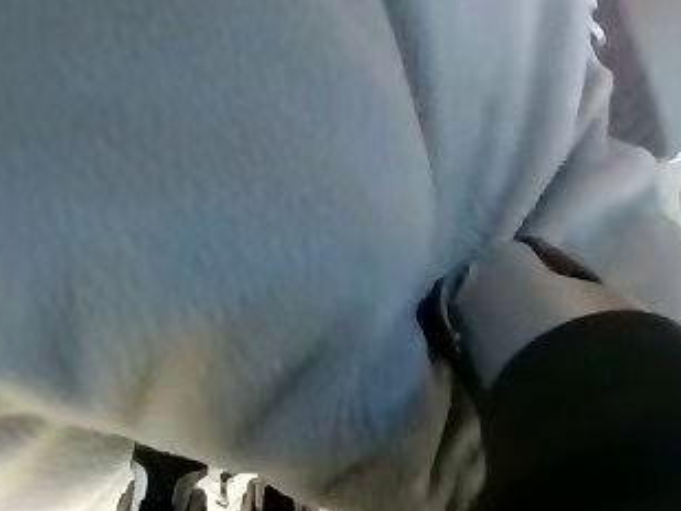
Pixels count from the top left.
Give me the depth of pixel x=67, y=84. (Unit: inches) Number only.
2.6
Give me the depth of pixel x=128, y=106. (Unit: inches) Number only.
2.6
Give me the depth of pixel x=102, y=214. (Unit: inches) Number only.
2.6
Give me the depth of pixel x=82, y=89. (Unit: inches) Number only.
2.6
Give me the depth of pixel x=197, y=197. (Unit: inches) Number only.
2.7
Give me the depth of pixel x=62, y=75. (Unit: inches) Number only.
2.6
